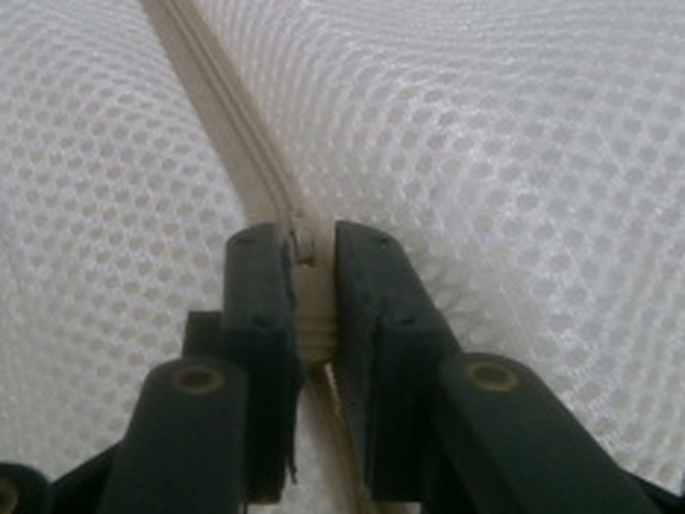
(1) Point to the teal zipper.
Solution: I don't see any teal zipper in this image.
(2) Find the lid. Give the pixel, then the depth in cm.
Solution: I can't tell, because I don't see any lid.
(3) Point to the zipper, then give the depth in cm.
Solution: (195, 42), 13 cm
